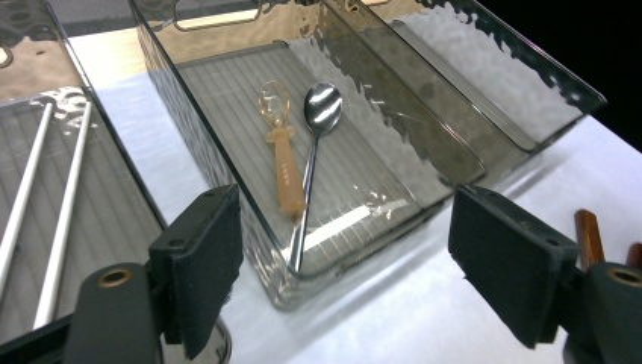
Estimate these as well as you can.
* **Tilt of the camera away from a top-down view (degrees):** 36 degrees
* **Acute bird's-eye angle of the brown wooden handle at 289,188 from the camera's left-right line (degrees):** 80 degrees
